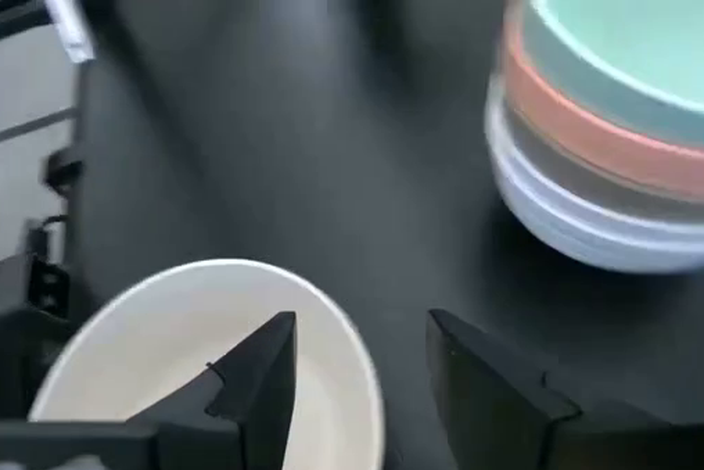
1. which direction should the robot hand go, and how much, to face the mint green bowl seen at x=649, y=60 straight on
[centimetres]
15.7 centimeters right, then 6.7 centimeters up
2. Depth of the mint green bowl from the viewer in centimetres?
22.3 centimeters
